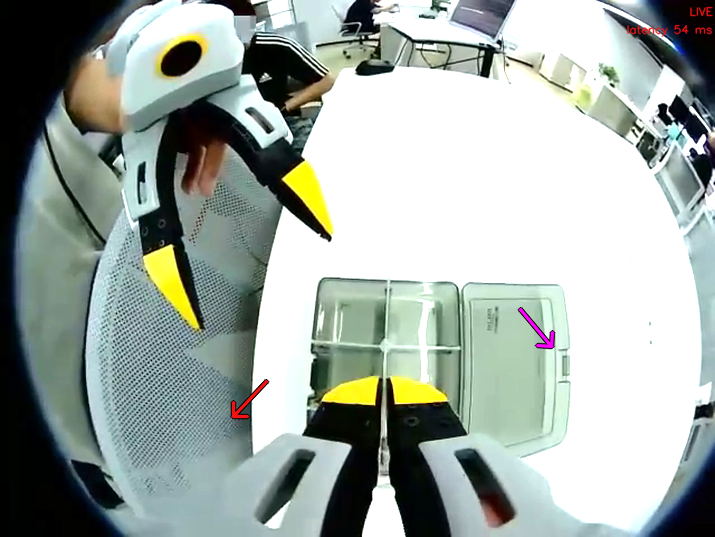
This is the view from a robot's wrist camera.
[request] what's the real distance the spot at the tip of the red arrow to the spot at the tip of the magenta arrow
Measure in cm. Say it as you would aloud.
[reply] thirty-five centimetres
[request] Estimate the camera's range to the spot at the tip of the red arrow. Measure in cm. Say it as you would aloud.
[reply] twenty centimetres
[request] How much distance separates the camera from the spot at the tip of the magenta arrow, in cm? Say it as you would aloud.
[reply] eighteen centimetres
